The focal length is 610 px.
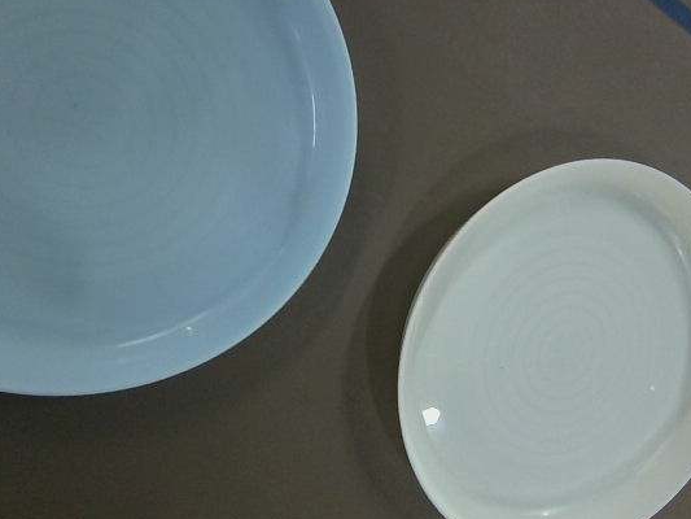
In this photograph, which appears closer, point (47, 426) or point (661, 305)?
point (47, 426)

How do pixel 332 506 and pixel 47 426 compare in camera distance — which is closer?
pixel 47 426

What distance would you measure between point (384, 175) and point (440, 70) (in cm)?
5.0

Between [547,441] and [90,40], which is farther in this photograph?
[547,441]

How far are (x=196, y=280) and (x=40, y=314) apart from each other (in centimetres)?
5.4

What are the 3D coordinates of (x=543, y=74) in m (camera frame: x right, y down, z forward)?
(0.088, -0.082, 0.268)

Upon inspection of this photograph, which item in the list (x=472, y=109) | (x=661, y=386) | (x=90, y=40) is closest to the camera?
(x=90, y=40)

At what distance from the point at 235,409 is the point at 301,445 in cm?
3.3

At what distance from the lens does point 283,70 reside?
228mm

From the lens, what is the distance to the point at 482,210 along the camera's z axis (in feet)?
0.842

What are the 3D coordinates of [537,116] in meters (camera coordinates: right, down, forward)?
(0.085, -0.064, 0.270)

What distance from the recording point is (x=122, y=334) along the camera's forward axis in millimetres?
225

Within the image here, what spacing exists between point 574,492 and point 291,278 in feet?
0.609

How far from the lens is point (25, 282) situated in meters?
0.215

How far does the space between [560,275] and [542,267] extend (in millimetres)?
11

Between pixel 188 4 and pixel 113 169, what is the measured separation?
64 mm

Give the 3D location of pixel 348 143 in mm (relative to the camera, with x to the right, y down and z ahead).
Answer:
(1, -45, 235)

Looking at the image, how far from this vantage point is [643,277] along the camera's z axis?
295mm

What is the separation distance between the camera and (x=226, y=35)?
0.729ft

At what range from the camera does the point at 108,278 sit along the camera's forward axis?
0.222m

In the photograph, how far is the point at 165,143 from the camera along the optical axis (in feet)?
0.728

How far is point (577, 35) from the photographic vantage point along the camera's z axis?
0.270 m

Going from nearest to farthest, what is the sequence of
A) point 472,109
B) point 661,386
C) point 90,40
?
point 90,40, point 472,109, point 661,386
